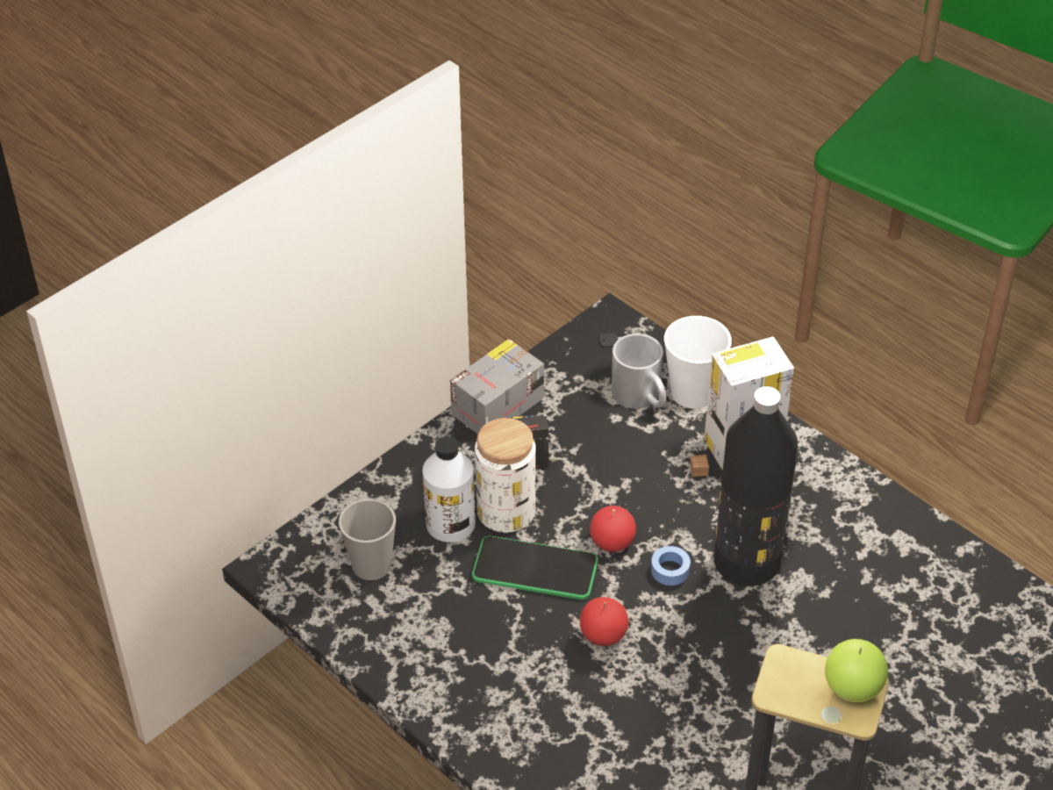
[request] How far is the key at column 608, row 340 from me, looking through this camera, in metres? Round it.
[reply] 2.8 m
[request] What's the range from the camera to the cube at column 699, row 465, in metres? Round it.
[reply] 2.6 m
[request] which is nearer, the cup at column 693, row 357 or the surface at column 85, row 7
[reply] The cup at column 693, row 357
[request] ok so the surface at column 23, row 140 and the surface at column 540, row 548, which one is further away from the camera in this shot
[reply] The surface at column 23, row 140
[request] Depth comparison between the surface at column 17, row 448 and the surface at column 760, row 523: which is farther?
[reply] The surface at column 17, row 448
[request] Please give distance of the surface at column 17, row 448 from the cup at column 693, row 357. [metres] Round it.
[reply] 1.5 m
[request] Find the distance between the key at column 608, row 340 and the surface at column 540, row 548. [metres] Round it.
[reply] 0.4 m
